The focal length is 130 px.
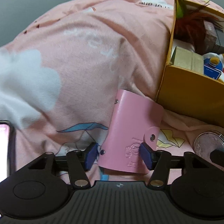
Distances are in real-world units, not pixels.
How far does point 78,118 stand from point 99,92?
3.4 centimetres

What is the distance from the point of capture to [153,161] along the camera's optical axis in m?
0.093

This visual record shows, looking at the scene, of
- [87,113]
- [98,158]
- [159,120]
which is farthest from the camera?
[159,120]

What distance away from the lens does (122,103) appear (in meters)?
0.162

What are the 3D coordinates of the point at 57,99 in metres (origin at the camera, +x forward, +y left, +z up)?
(0.104, 0.047, 0.011)

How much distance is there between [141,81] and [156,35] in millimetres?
98

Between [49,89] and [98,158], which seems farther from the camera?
[98,158]

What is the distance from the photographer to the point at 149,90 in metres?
0.187

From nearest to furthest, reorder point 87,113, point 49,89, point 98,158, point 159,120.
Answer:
point 49,89, point 87,113, point 98,158, point 159,120

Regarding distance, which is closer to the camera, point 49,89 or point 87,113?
point 49,89

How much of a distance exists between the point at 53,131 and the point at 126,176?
11.4 centimetres

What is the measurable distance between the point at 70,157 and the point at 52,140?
0.026m

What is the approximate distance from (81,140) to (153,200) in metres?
0.088

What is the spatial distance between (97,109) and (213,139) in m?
0.156

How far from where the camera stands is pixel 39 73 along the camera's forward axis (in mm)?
99

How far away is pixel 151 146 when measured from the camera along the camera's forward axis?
168mm

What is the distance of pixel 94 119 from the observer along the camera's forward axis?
12.8 cm

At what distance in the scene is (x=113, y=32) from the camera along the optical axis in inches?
5.61

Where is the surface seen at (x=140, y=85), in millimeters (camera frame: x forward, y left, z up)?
(183, -41, 39)

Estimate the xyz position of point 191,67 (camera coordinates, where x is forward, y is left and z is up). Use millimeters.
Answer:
(130, -96, 56)

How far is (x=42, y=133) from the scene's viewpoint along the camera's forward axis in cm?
9.8

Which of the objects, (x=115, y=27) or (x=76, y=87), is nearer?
(x=76, y=87)

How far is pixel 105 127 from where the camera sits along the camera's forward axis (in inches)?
5.56
